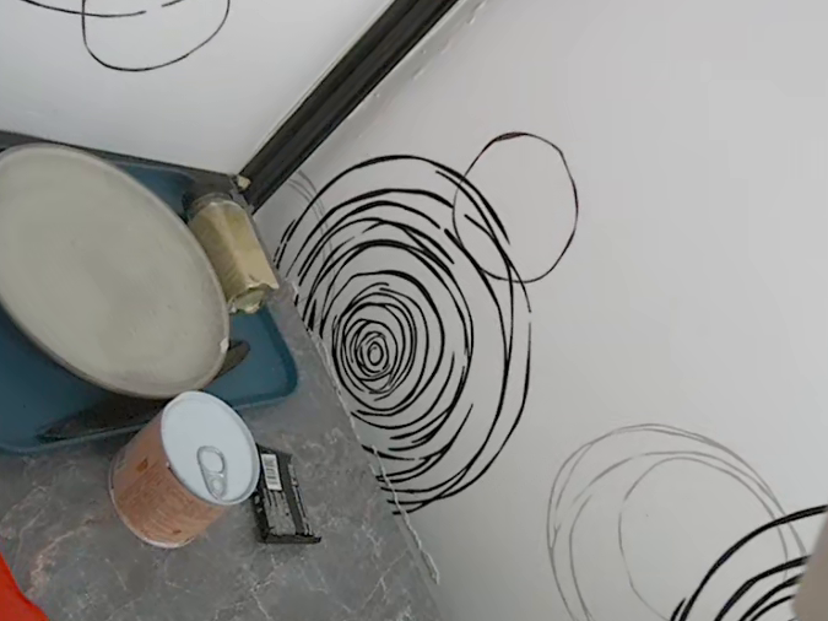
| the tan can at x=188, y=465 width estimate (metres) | 0.09 |
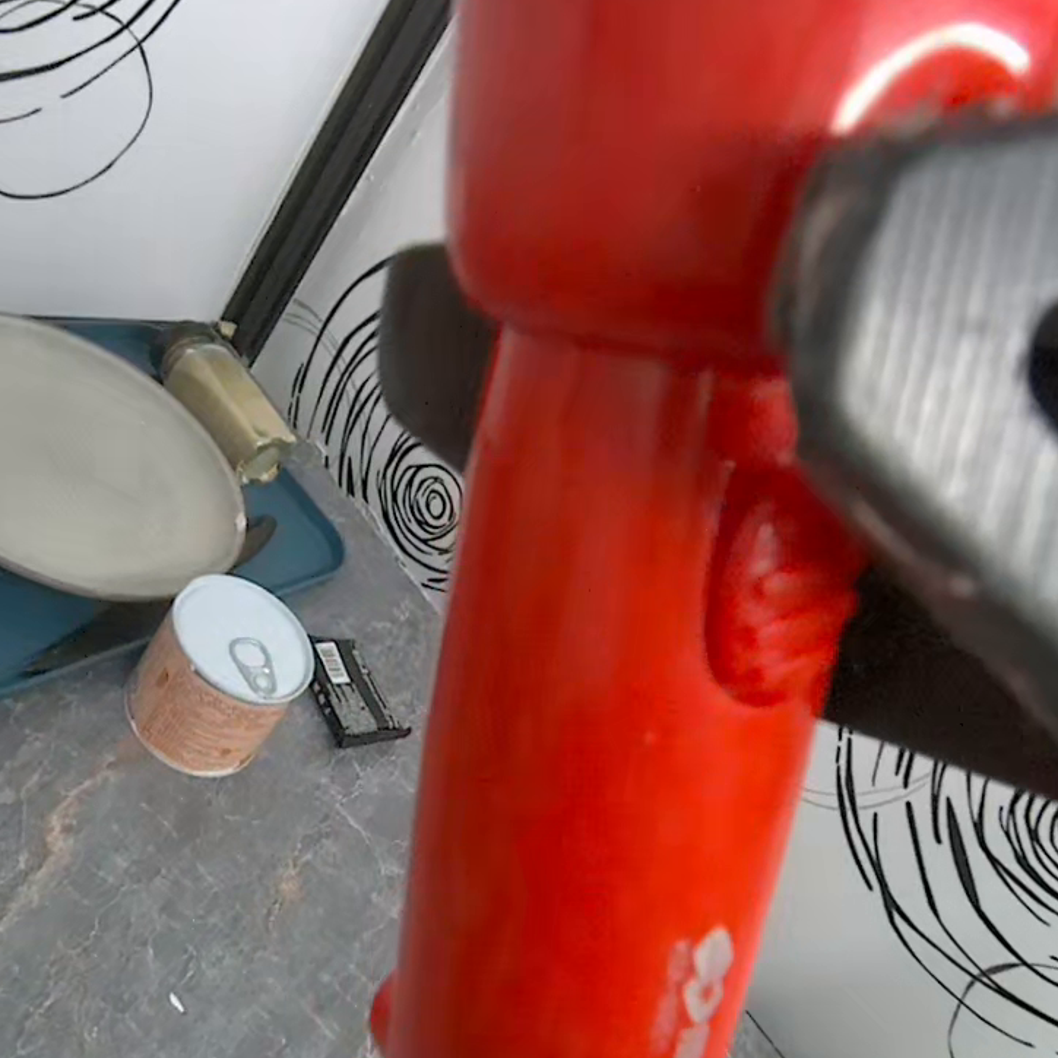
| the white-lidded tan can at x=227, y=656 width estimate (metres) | 0.07 |
